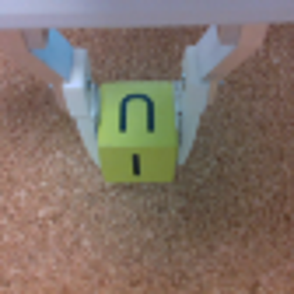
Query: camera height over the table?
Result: The camera is at 20.0cm.
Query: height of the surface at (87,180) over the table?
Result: It's 0.0cm up.
